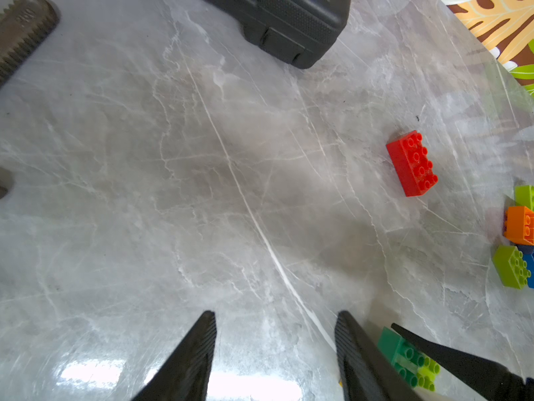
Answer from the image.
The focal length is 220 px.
(1) In top-left-origin pixel coordinates, is the y of the loose red brick located at (412, 163) minus the y of the green brick located at (401, 352) positive or negative?
Solution: negative
(2) After giving the photo a quarter turn to the right, is the gripper above or below the loose red brick located at (412, 163)?
Solution: above
